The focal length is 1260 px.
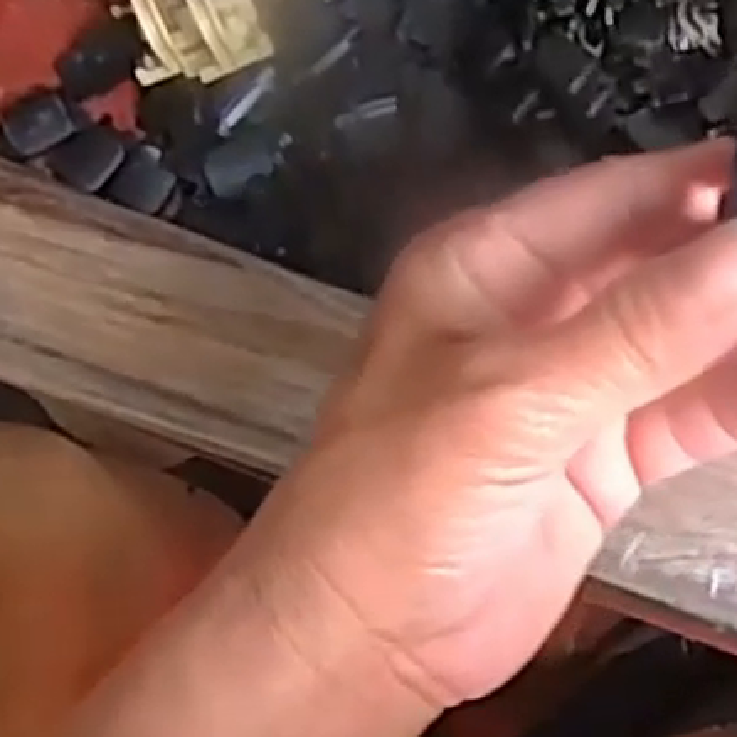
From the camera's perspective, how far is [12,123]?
0.33m

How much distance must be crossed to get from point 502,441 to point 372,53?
137 mm

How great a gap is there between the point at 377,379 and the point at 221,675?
5.6 cm

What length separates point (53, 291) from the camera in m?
0.30

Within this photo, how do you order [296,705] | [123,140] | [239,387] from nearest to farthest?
[296,705] < [239,387] < [123,140]

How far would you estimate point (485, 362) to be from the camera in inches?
7.88

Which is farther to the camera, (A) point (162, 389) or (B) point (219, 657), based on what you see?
(A) point (162, 389)

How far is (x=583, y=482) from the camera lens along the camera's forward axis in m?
0.24

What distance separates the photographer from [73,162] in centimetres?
32.2

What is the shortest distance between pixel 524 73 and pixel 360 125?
0.132ft

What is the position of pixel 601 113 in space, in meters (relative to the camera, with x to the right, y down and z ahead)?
(0.054, -0.059, 0.290)

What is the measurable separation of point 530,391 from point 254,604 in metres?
0.06

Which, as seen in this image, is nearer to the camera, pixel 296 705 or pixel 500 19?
pixel 296 705

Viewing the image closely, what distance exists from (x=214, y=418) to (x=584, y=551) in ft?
0.30

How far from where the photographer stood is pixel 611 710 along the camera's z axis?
35.1 cm

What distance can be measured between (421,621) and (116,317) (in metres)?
0.12

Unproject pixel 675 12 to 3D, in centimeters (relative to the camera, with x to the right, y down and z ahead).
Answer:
(7.4, -8.6, 29.8)

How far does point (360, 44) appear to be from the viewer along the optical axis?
0.995 ft

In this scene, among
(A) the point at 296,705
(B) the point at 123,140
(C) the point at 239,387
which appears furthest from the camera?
(B) the point at 123,140

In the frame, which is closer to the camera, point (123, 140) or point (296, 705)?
point (296, 705)

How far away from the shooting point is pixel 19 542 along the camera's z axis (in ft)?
1.38

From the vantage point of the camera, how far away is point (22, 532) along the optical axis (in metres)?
0.43

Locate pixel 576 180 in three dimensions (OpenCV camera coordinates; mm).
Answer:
(37, -33, 221)
